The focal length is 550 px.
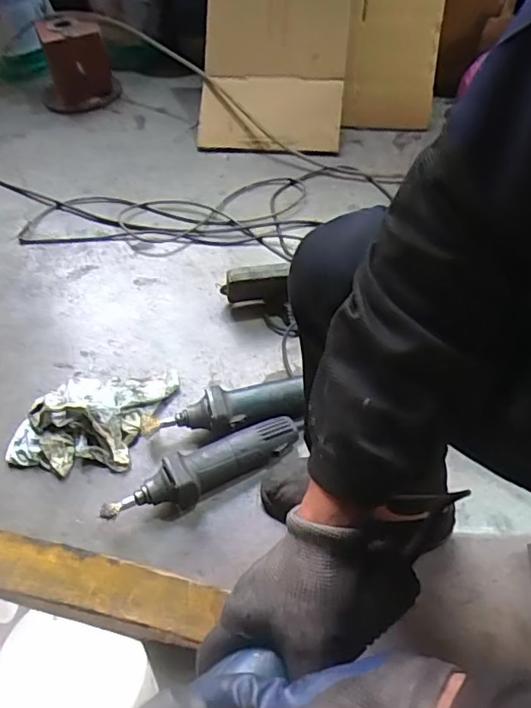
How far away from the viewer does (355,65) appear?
1.24 m

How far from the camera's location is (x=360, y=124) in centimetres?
139.2

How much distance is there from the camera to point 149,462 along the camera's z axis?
32.79 inches

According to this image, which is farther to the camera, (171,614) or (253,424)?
(253,424)

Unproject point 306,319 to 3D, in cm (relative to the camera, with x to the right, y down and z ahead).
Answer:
(3.5, -2.9, 46.0)

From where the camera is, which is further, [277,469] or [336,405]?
[277,469]

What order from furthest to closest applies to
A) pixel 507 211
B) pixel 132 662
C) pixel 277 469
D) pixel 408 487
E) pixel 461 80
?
pixel 461 80 > pixel 277 469 > pixel 132 662 > pixel 408 487 > pixel 507 211

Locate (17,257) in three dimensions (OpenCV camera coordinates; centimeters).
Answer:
(-52.0, -20.3, 115.0)

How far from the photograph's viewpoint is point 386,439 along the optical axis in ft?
1.14

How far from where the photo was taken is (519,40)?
26.8 cm

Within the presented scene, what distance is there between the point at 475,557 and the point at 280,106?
3.810 feet

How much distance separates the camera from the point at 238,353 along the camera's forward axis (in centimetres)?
96.8

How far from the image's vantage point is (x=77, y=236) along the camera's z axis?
3.917ft

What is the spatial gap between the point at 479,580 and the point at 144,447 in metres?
0.51

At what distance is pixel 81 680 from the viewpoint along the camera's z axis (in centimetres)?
55.1

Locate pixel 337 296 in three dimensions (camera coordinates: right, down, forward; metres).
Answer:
(0.058, -0.046, 0.442)

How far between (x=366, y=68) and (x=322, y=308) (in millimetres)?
1026

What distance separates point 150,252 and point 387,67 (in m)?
0.70

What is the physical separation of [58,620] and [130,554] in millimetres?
155

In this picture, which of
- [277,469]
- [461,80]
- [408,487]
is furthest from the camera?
[461,80]

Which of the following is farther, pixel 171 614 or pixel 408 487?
pixel 171 614

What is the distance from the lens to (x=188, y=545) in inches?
28.85

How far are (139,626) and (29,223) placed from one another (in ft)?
3.08
